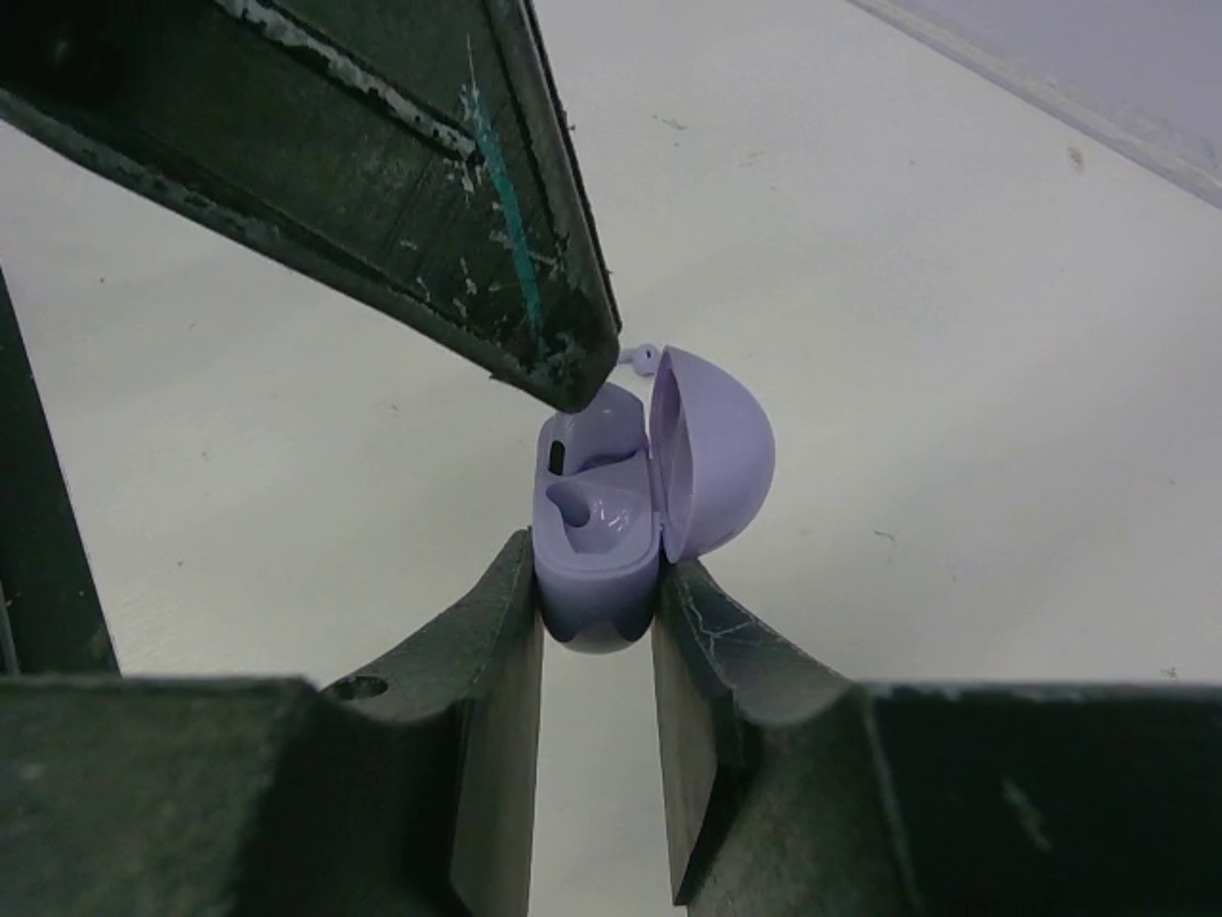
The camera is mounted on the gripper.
is the lilac charging case thinner than 30 millimeters across
no
Tell me how far into the scene the lid sits, measured from the camera. [mm]
114
Of the earbud at (x=642, y=358) and the lilac charging case, which one is farther from the camera?
earbud
